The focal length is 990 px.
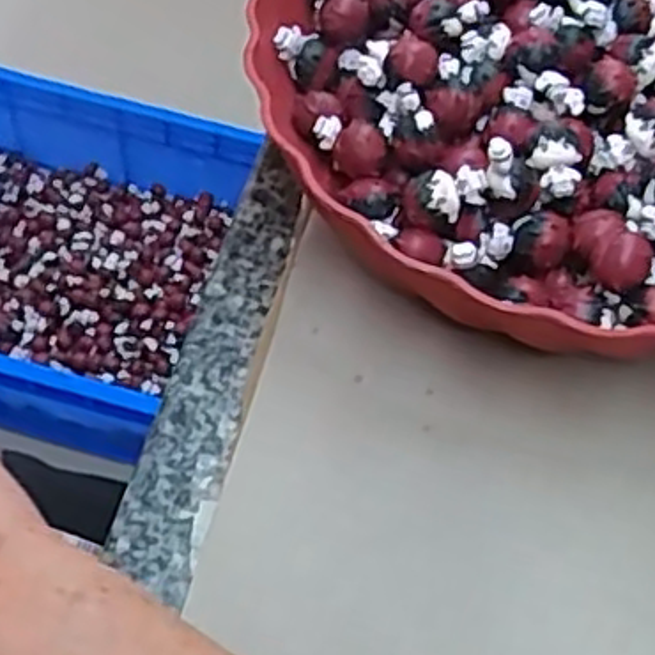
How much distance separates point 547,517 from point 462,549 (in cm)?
3.0

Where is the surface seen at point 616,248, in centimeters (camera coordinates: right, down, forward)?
(9.2, -2.5, 31.0)

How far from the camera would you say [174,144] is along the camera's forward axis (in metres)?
1.252

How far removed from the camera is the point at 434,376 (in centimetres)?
32.8

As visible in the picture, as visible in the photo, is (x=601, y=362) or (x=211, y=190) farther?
(x=211, y=190)

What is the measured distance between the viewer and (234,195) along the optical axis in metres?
1.284

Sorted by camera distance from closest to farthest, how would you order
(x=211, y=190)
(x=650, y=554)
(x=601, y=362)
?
(x=650, y=554) < (x=601, y=362) < (x=211, y=190)

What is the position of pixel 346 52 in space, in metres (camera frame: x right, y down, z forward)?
(0.007, -0.108, 0.384)

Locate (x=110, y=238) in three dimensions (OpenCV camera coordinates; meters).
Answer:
(-0.264, -0.110, 1.220)

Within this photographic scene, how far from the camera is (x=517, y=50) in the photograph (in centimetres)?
35.0

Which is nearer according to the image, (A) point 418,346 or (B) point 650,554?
(B) point 650,554

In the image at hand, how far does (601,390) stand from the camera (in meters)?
0.329

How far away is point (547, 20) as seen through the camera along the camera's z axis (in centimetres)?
36.1

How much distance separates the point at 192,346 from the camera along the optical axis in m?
0.345

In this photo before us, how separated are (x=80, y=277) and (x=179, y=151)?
0.210m

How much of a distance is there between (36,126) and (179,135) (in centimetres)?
20.5

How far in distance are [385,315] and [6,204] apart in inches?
42.03

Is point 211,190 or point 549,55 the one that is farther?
point 211,190

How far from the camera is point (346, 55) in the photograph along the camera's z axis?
15.20 inches

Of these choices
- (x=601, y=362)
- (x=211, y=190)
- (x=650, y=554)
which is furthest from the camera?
(x=211, y=190)

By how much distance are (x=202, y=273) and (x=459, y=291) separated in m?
0.921

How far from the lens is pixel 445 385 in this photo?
0.327m

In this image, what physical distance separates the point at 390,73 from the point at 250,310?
0.322 feet
